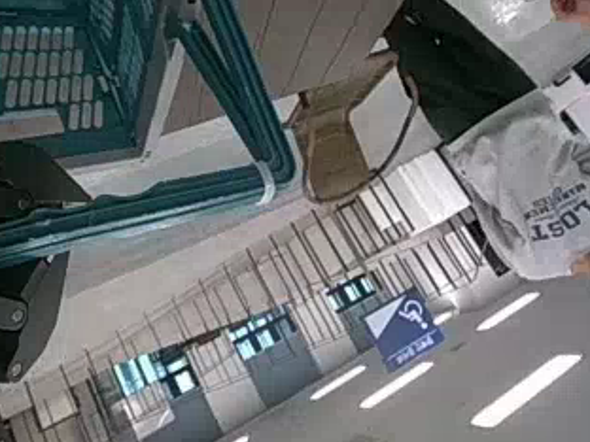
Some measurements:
Depth to the spot at (477, 31), please. Round it. -> 6 feet
Camera-to-spot at (324, 123) range? Round it. -> 6 feet
Where along the depth axis is the spot at (433, 68), counting from the camera? Round it. -> 6 feet
Estimate the distance that separates the spot at (477, 31) and the spot at (324, 123). Round it. -> 2 feet
If I'm looking through this camera, how far away is the spot at (587, 152)? Round it. -> 5 feet
The spot at (148, 337) and the spot at (503, 157): which is further from the camera? -> the spot at (148, 337)
